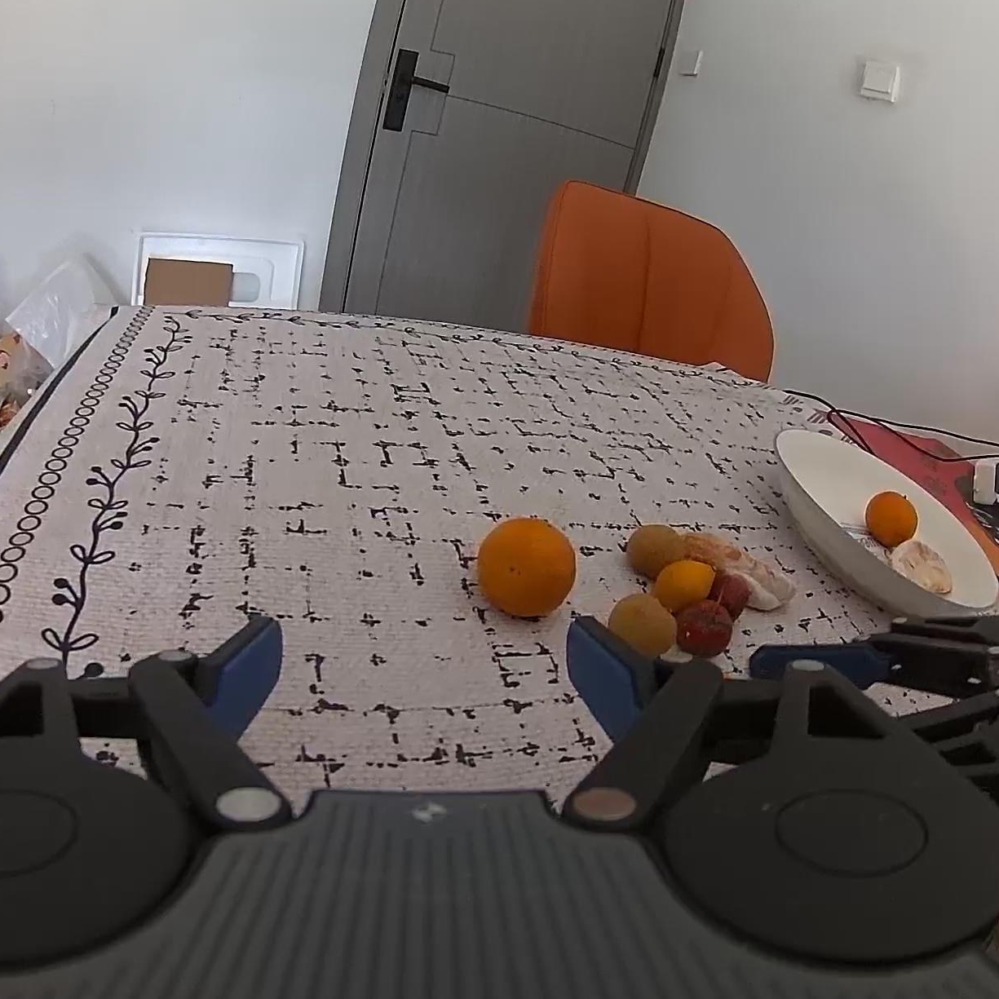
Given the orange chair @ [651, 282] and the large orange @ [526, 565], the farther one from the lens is the orange chair.
